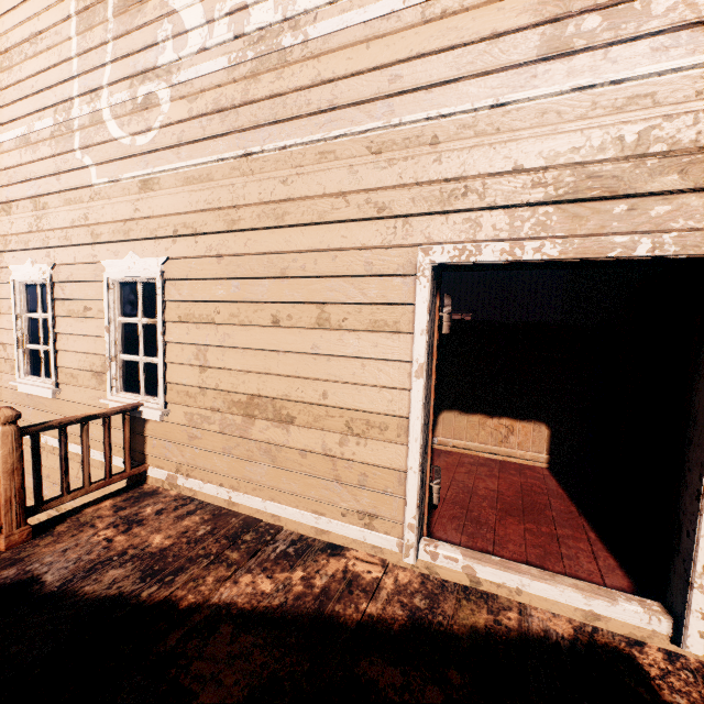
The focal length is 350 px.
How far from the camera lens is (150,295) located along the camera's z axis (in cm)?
818

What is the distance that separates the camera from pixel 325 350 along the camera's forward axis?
293 cm

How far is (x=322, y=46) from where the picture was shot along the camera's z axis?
8.98 feet

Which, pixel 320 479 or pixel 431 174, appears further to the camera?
pixel 320 479

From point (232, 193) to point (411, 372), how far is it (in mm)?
2288

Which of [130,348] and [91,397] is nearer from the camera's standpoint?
[91,397]

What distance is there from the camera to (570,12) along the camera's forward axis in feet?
6.84

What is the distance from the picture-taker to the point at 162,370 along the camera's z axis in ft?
12.1

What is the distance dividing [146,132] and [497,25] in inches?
131

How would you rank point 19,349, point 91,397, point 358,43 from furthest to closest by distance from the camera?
point 19,349 > point 91,397 > point 358,43

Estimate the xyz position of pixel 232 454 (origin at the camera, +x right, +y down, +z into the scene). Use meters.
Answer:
(-1.16, 1.00, 3.42)

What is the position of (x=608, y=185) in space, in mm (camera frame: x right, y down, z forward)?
(1514, -982, 2074)

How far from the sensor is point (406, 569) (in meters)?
2.75

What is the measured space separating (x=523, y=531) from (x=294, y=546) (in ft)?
6.54

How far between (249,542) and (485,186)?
3316 mm

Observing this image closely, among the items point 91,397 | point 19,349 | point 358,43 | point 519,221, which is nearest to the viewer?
point 519,221

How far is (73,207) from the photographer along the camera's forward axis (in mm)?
4180

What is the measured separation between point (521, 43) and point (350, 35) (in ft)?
4.08

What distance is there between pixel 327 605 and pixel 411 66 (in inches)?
148

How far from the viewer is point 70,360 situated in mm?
4414

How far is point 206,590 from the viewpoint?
2.46 meters

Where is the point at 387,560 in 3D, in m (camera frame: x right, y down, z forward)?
(0.29, 1.67, 2.82)

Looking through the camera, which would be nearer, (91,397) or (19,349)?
(91,397)
